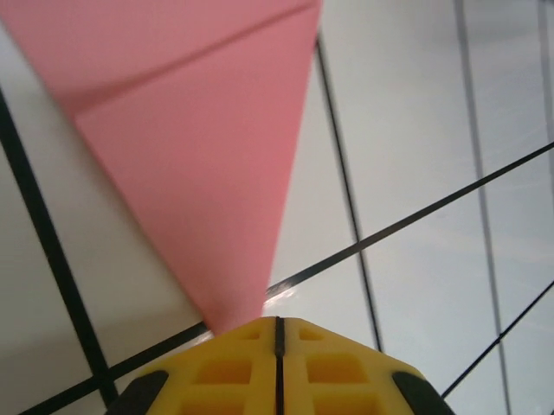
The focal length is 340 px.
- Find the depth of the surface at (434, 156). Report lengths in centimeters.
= 16.7
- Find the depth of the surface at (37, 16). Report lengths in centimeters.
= 8.1
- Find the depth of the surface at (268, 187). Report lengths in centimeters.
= 11.7
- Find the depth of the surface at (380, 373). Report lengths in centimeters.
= 6.4
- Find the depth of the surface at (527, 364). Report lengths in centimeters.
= 23.4
